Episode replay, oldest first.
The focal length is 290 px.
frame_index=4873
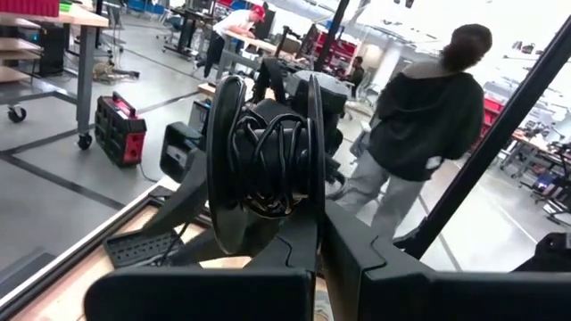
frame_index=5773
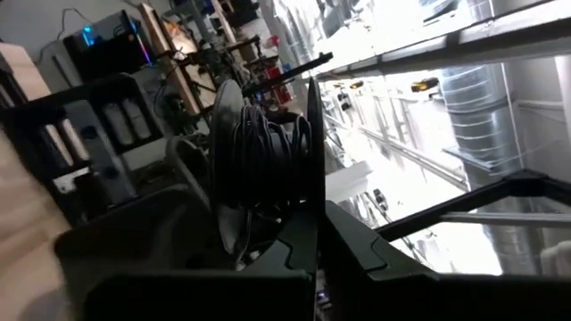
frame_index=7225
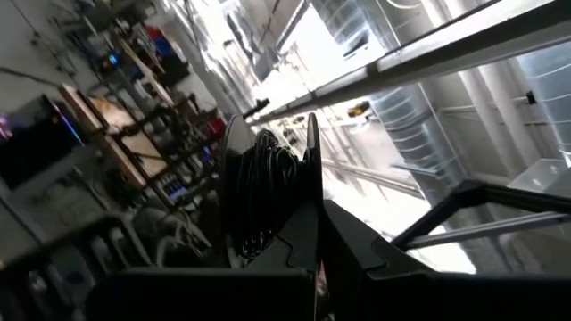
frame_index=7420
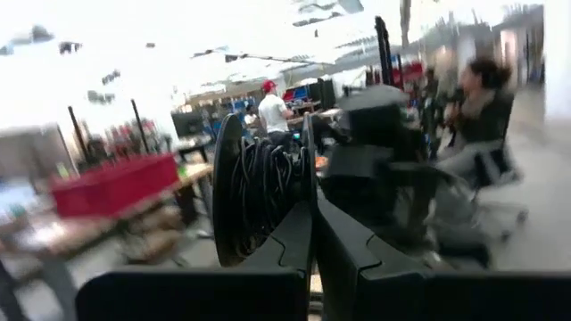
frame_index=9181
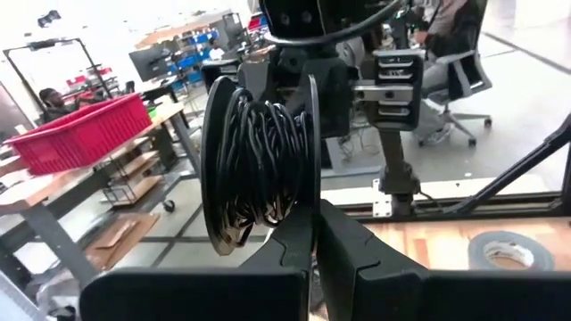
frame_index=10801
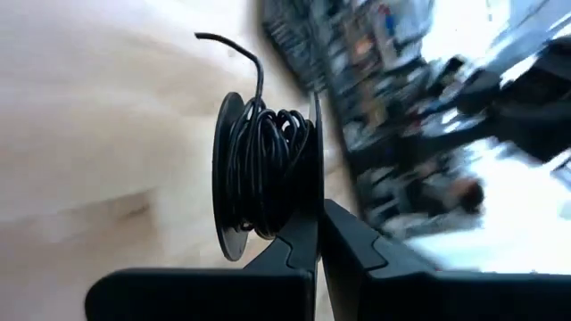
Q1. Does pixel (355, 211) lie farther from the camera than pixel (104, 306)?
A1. Yes

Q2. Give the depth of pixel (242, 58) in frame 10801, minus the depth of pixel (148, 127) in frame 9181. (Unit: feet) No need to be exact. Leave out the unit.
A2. -5

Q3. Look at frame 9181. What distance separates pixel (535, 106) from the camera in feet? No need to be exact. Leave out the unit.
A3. 9

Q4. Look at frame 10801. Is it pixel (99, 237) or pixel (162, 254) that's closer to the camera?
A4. pixel (99, 237)

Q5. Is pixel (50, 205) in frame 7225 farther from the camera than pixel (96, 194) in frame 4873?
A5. Yes

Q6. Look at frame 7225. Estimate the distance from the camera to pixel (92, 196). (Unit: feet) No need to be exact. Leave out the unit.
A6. 9

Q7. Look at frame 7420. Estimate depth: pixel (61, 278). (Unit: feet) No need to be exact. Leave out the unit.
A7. 4

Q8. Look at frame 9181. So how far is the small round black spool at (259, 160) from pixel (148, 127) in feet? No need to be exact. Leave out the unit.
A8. 6

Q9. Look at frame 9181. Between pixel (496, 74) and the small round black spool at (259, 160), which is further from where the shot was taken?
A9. pixel (496, 74)

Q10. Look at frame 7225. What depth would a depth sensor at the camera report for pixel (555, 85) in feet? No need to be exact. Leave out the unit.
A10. 4

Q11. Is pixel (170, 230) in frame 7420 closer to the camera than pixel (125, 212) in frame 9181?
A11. No

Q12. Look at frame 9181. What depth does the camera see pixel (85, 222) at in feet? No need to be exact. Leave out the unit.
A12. 7

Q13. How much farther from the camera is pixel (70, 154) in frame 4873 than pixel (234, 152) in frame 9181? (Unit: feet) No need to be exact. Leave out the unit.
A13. 7

